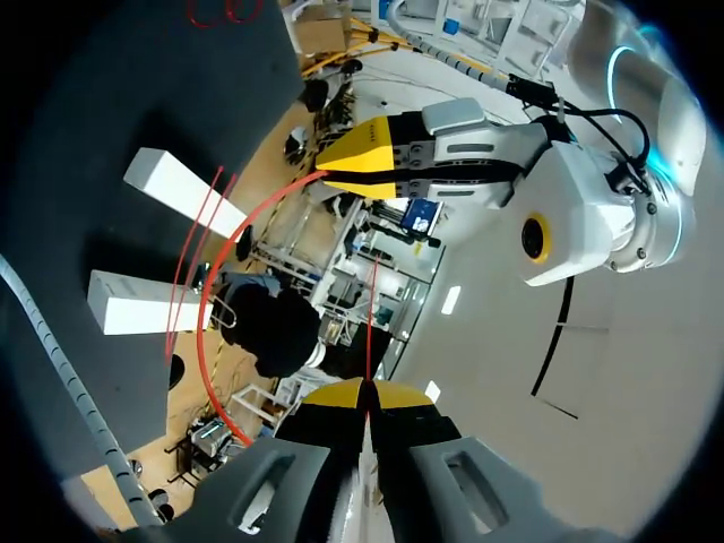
the spot at pixel (326,290) distance from viewpoint: 7 feet
the spot at pixel (468,359) / the spot at pixel (276,416) distance: 12 feet
depth of the spot at pixel (468,359): 9 feet
the spot at pixel (276,416) depth: 12 feet
sensor-to-spot at pixel (196,397) distance: 5 feet
the spot at pixel (214,248) depth value: 5 feet
range the spot at pixel (326,290) to the spot at pixel (196,397): 6 feet
